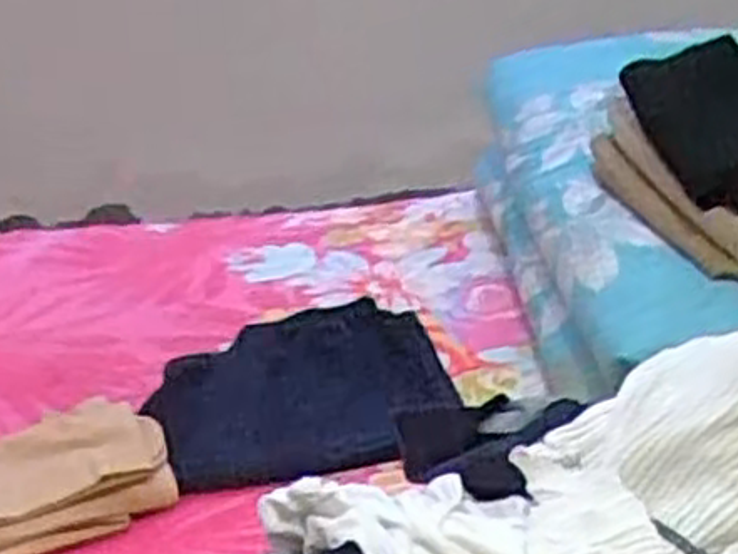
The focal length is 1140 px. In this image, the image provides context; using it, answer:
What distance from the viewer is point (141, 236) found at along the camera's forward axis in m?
1.416

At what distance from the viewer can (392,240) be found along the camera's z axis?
4.519 feet

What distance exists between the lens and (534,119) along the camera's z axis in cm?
126.7

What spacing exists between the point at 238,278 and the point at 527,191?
342mm

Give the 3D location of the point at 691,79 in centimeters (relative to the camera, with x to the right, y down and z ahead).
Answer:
(30.9, -18.9, 109.6)

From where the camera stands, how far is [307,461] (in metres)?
1.009

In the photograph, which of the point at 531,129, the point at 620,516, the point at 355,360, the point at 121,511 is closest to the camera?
the point at 620,516

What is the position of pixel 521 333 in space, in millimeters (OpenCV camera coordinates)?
(156, 58, 1170)

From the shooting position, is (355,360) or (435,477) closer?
(435,477)

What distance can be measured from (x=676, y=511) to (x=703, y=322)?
0.265m

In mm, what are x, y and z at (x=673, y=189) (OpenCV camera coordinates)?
(277, -79, 1040)

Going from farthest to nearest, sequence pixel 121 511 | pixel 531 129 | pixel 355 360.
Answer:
pixel 531 129, pixel 355 360, pixel 121 511

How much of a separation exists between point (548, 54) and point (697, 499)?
2.286ft

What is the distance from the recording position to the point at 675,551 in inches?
27.78

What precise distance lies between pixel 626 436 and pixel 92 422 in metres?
0.459

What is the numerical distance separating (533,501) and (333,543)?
13.7 centimetres

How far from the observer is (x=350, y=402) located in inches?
40.83

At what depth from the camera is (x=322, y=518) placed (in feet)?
2.439

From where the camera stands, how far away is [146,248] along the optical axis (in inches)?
54.19

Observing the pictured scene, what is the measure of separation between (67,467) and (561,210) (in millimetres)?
520

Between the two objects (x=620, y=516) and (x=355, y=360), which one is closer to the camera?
(x=620, y=516)

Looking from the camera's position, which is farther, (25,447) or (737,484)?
(25,447)

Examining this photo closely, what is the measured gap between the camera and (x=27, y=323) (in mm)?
1199
